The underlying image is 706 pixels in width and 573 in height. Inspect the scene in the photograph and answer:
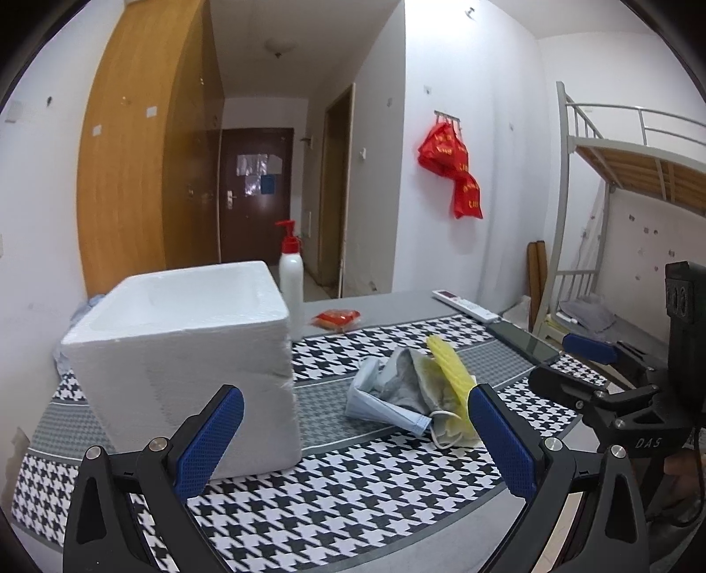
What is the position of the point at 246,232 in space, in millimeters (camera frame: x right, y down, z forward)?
(-1536, -1047, 3540)

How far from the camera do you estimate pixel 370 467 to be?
0.233 metres

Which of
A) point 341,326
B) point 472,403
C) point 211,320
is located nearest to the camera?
point 472,403

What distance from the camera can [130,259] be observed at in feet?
3.476

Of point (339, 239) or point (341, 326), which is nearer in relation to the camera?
point (341, 326)

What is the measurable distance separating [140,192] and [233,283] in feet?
4.191

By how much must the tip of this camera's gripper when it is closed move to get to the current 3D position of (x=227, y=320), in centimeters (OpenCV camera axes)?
(-8.2, -2.6, 2.9)

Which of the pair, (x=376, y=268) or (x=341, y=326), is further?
(x=376, y=268)

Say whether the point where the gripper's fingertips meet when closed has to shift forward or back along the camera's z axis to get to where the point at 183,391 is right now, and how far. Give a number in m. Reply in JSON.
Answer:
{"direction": "forward", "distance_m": 0.024}

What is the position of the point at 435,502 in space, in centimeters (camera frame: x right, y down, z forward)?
(7.3, 17.8, 19.2)

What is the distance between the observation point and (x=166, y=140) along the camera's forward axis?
3.090 feet

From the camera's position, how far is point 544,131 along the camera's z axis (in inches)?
63.38

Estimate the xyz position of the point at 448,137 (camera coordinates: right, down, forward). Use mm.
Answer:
(524, -955, 1254)

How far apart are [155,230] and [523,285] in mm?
2764

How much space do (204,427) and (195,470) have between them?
17 millimetres

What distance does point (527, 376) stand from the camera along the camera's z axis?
372 mm

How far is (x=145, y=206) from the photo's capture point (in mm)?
1001

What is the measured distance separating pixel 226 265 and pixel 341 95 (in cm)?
249.0

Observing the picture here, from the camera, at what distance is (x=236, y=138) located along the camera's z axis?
295.6cm

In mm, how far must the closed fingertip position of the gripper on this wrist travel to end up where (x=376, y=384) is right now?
228

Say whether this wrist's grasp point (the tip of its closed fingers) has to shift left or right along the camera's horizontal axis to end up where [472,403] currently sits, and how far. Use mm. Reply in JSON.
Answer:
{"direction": "right", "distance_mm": 51}

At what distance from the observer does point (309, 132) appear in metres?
3.086

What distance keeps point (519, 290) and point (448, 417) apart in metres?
2.336

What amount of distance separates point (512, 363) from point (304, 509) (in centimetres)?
39.3

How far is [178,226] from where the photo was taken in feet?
4.504

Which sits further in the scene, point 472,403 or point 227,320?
point 227,320

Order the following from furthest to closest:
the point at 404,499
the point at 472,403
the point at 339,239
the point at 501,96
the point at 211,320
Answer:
the point at 339,239
the point at 501,96
the point at 404,499
the point at 211,320
the point at 472,403
